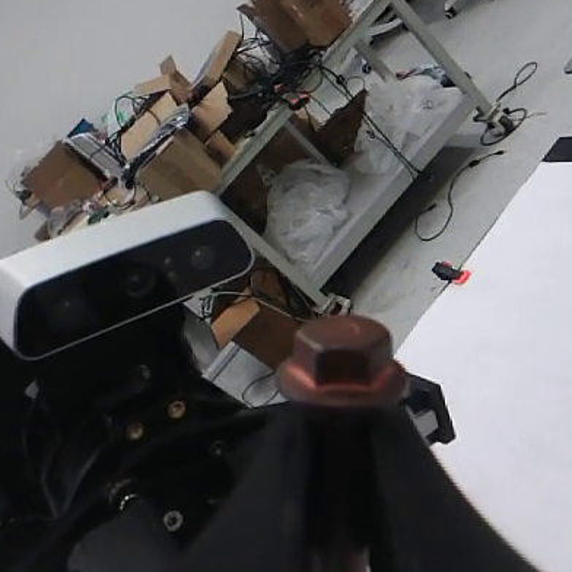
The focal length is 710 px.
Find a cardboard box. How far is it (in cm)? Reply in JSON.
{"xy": [62, 180], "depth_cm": 381.2}
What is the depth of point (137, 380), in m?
0.20
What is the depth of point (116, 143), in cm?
332.1
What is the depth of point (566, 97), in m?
2.68
